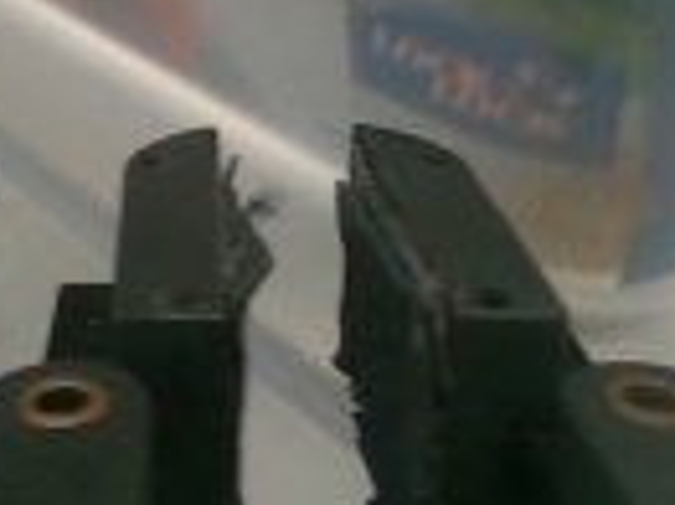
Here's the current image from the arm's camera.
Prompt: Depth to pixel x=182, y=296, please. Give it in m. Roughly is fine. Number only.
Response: 0.08

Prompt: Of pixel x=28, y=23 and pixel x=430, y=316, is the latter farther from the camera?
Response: No.

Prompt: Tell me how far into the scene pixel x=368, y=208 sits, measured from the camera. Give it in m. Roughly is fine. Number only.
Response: 0.10

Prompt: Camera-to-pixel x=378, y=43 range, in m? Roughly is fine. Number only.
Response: 0.11

